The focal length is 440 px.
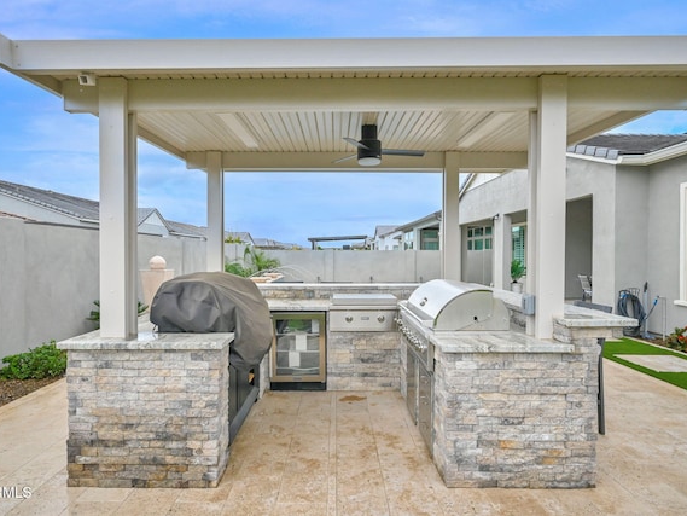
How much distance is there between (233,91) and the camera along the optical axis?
2985 mm

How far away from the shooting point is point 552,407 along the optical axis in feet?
8.93

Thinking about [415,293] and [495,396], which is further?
[415,293]

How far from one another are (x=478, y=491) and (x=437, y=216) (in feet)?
39.1

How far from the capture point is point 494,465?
2.72m

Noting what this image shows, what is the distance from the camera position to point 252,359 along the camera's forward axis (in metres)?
3.11

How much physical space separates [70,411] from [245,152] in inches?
143

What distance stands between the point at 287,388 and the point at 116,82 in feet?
10.6

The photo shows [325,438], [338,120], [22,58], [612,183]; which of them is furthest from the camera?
[612,183]

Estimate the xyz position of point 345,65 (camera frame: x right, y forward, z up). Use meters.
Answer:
(0.01, 2.67, 1.17)

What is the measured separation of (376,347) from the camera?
4.54 meters

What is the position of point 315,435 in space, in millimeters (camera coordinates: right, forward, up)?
(-224, 3481, -1414)

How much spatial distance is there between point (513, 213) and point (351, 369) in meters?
8.39

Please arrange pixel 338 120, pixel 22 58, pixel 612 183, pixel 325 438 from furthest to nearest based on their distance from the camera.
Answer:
pixel 612 183 → pixel 338 120 → pixel 325 438 → pixel 22 58

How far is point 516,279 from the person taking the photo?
12.9m

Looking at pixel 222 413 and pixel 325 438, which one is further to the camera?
pixel 325 438

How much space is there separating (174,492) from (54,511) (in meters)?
0.63

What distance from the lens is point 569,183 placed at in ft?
28.2

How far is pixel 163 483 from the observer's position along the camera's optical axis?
2.70 meters

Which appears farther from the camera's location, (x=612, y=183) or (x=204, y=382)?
(x=612, y=183)

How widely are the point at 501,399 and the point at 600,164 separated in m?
6.56

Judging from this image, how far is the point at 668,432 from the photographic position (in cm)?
357

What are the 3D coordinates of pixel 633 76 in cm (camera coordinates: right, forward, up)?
(197, 303, 123)
